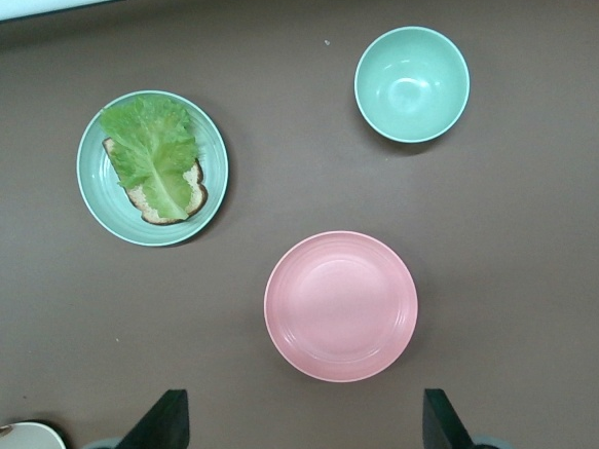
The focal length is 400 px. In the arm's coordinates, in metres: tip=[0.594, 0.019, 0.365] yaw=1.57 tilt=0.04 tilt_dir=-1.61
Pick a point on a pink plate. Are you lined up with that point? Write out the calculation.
Pink plate: pixel (341, 300)
Where the gripper would land: (337, 270)
Gap right in the image ≈ 0.005 m
Gap up in the image ≈ -0.040 m
Image right, in the arm's axes = (cos(yaw), sin(yaw)) = (cos(1.57), sin(1.57)) = (0.001, 1.000)
Image up, in the arm's axes = (-sin(yaw), cos(yaw)) = (-1.000, 0.001)
Move = gap right * image right + gap up * image up = 0.005 * (0.001, 1.000) + (-0.040) * (-1.000, 0.001) = (0.040, 0.005) m
Target = tip + move = (0.594, 0.019) + (0.040, 0.005) = (0.634, 0.024) m
Distance to move = sqrt(0.040^2 + 0.005^2) = 0.040 m
Lined up (within 0.02 m)? 0.040 >= 0.02, so no
